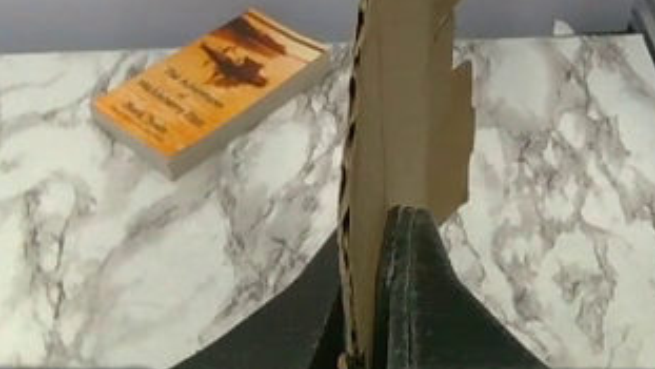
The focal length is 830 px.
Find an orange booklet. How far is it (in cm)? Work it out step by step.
Pixel: (194, 102)
Opposite edges: (127, 144), (293, 32)
Apparent size = √((293 - 127)² + (144 - 32)²) = 200 px
Real size ≈ 17.6 cm
Distance = focal length · real size / apparent size = 830 · 17.6 / 200 = 73.0 cm
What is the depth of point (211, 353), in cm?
8.5
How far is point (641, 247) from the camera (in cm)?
59.6
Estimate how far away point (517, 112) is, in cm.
69.8
